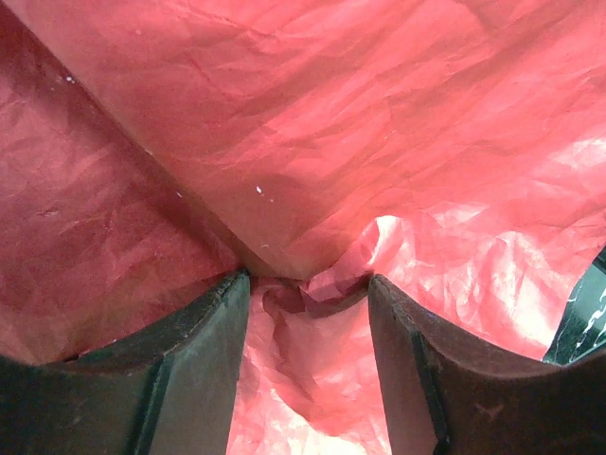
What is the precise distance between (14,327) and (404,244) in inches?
4.47

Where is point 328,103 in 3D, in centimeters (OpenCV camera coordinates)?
(0.6, -3.1, 10.3)

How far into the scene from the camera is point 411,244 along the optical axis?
13.5cm

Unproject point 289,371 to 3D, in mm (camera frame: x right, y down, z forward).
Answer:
(-5, 49, 139)

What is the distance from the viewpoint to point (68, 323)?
11.0 centimetres

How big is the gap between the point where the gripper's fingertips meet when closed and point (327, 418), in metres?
0.054

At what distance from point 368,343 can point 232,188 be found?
0.259 feet

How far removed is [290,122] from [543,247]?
111 millimetres

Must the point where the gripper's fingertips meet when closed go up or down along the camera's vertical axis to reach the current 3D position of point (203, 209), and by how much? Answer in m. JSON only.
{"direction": "up", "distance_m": 0.024}

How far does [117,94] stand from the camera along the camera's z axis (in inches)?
3.60

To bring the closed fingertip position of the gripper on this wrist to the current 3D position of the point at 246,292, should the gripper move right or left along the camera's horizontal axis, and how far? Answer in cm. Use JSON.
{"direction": "left", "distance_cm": 2.1}

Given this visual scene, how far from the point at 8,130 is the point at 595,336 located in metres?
0.466

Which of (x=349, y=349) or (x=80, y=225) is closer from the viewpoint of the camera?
(x=80, y=225)

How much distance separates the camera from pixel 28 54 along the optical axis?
8.7 centimetres

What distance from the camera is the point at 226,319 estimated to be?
112 millimetres

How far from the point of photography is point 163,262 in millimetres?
119

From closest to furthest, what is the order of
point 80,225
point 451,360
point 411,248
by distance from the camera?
point 451,360
point 80,225
point 411,248

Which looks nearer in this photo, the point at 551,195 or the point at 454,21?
the point at 454,21

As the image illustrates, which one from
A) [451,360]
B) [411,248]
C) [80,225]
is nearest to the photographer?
[451,360]

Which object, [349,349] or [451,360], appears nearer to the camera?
[451,360]

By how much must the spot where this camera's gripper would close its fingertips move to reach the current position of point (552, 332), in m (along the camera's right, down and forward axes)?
(0.103, 0.024, 0.017)

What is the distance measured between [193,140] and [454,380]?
0.251ft

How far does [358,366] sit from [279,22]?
115 millimetres

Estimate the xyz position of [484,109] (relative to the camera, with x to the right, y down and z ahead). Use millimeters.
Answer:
(53, -34, 118)

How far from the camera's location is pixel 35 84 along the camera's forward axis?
0.090 meters

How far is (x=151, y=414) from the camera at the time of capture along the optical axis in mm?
62

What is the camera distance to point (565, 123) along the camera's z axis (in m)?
0.131
